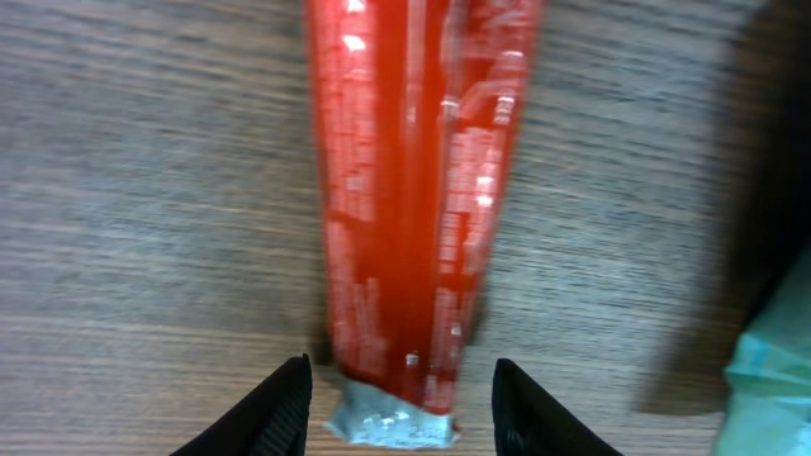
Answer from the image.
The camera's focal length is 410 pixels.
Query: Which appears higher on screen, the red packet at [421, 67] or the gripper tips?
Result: the red packet at [421, 67]
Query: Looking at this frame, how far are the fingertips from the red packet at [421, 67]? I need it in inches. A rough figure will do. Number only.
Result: 3
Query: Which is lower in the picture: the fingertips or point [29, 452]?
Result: point [29, 452]
